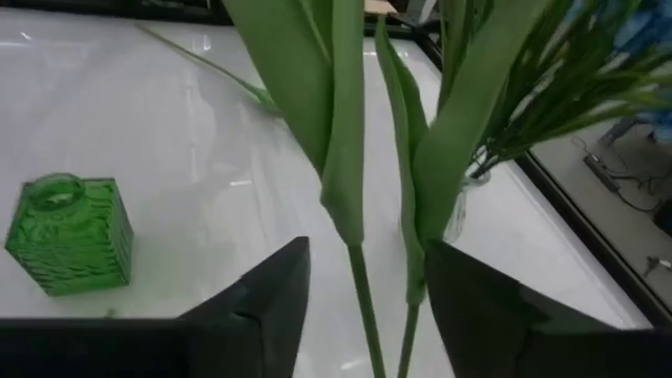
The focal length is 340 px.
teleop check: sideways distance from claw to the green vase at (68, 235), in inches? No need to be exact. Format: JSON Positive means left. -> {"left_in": 7}
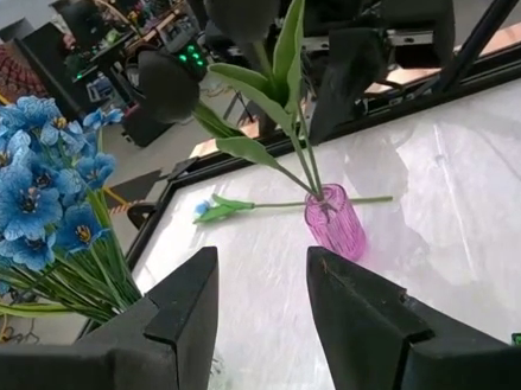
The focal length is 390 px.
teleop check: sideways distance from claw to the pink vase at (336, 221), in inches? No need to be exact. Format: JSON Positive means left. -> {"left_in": -4}
